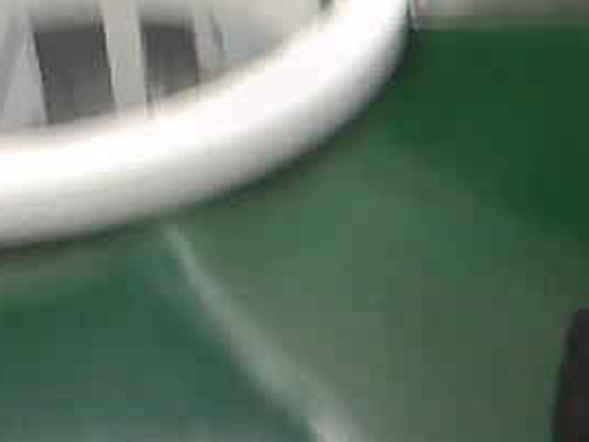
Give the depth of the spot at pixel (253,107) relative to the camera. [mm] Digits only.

632

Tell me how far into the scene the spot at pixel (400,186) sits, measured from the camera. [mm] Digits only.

637

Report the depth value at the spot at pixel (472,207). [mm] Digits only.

621

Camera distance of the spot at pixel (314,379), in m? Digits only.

0.527

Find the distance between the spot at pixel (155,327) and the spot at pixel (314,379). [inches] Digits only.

3.5

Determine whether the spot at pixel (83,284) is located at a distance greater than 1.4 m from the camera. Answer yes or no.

no

